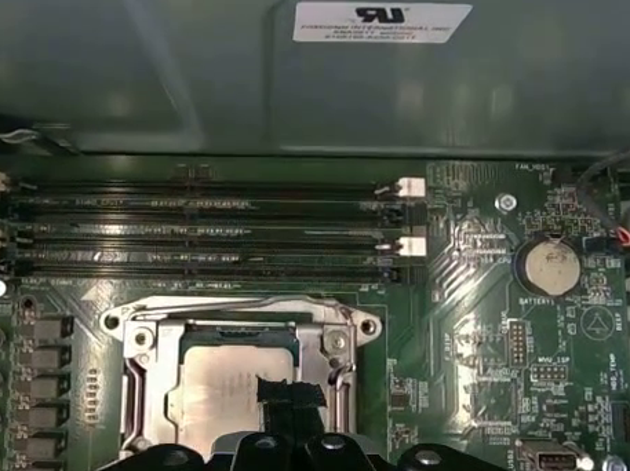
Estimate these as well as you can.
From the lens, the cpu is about 192mm away.
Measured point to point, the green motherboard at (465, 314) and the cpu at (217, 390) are 95mm apart.
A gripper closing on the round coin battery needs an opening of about 24mm.
